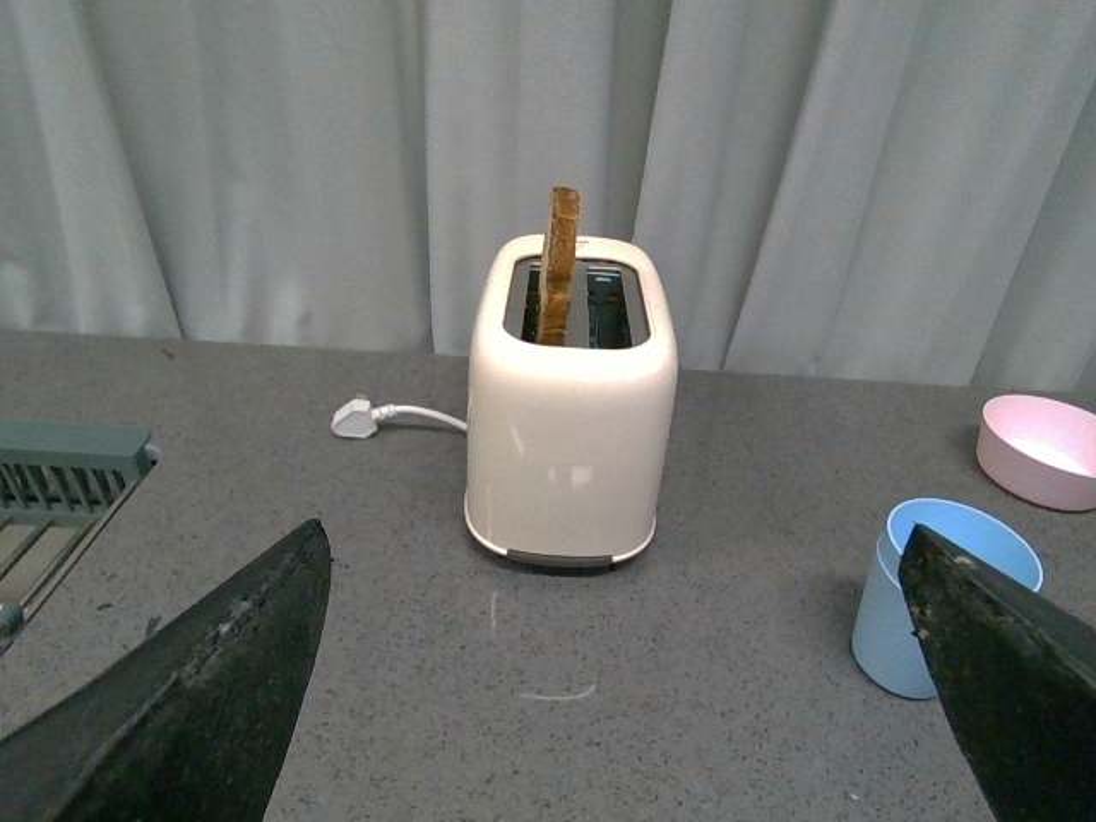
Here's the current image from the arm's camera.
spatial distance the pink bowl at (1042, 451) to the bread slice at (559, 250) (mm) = 520
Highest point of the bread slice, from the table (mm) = 237
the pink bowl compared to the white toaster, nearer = white toaster
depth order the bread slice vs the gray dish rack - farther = gray dish rack
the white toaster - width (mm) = 120
